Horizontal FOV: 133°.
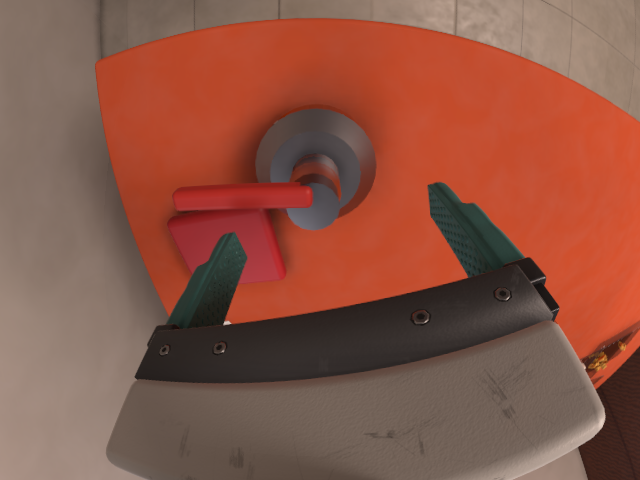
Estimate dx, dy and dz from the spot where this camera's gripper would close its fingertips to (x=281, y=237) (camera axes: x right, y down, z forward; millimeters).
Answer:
(-48, 7, 147)

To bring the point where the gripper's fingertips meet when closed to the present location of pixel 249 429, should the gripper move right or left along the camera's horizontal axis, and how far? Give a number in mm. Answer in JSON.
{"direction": "left", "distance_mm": 20}

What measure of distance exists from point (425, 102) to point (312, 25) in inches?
4.74

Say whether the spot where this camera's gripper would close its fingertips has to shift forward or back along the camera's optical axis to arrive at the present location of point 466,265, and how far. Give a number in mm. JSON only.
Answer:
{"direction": "back", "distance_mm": 51}

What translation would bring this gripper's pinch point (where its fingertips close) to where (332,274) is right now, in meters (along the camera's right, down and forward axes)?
(0.009, 0.051, 0.176)

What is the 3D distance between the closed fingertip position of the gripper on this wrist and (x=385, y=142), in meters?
0.131

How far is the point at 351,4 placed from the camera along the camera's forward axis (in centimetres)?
65.7

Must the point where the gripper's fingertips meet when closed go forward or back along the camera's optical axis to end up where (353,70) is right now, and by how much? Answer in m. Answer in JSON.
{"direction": "forward", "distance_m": 0.051}

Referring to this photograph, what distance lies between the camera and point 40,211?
0.553 metres

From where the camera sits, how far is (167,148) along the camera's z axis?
0.787ft

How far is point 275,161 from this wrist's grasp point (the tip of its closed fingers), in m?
0.080

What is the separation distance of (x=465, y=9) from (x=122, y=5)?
49.69 inches

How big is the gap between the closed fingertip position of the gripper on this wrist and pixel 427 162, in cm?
15.3

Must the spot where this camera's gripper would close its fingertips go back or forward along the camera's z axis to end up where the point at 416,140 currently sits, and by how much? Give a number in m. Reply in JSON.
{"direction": "forward", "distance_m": 0.085}

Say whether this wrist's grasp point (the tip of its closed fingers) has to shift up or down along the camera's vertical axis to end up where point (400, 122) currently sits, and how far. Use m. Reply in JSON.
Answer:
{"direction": "up", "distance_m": 0.097}

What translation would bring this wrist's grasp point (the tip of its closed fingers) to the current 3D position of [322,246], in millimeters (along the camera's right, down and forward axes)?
(-4, 17, 153)

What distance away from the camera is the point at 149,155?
9.56 inches

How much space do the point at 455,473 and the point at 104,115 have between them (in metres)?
0.357

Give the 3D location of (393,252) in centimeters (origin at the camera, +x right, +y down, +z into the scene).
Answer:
(8.5, 1.4, 30.9)

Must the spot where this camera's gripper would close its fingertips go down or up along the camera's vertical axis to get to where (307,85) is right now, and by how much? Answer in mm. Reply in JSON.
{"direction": "up", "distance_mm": 123}
